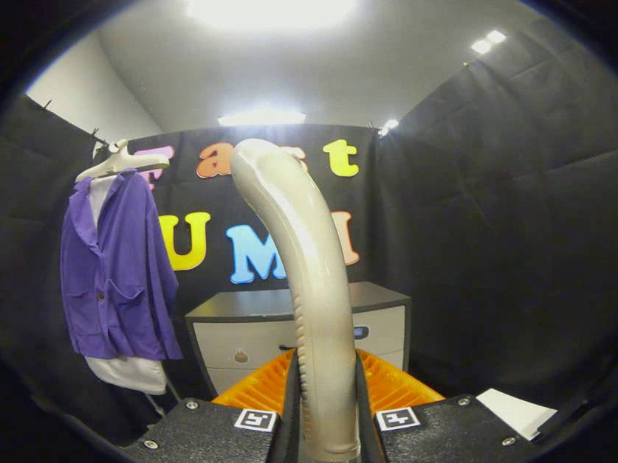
Less than 40 centimetres from the camera: is that where the surface at (397, 259) is?
=> Nope.
From where this photo was taken, how far away is the surface at (292, 143)? Report lengths in centimeters. Round it. Number only.
=> 130
Please tell me the depth of the surface at (210, 381) as seen from the camera. Report lengths in centimeters. Round it. Number only.
=> 43
depth of the surface at (260, 79)
Report lengths in centimeters. Round it. Number only.
=> 224
